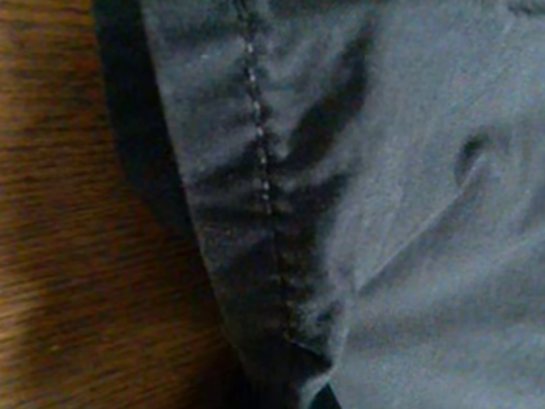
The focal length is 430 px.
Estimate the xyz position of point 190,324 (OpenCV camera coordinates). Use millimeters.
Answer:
(-17, 25, 88)

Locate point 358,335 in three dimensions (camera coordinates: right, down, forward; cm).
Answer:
(2.3, 3.4, 11.1)

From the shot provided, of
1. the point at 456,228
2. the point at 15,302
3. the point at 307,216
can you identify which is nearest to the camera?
the point at 15,302

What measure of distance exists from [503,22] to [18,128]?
0.429 feet

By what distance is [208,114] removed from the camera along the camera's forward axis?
0.266 ft

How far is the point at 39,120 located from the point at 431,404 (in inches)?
5.32

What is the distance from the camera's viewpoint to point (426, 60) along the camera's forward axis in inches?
4.33

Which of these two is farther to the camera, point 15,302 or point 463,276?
point 463,276

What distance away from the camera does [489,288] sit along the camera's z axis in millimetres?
142

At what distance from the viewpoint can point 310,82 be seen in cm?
9.1

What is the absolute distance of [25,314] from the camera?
0.073 metres

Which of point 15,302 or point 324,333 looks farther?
point 324,333

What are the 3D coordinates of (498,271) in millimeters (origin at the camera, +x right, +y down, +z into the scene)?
(78, 23, 143)

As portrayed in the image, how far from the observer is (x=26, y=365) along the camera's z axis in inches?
2.90

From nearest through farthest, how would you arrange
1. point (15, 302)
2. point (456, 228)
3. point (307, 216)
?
1. point (15, 302)
2. point (307, 216)
3. point (456, 228)

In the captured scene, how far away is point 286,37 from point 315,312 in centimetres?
5.9

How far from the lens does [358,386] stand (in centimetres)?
11.5

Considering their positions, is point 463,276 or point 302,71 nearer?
point 302,71

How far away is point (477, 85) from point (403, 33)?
0.035m

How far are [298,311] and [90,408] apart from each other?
1.76 inches

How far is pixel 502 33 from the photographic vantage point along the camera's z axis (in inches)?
4.94

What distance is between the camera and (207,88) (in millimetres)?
80
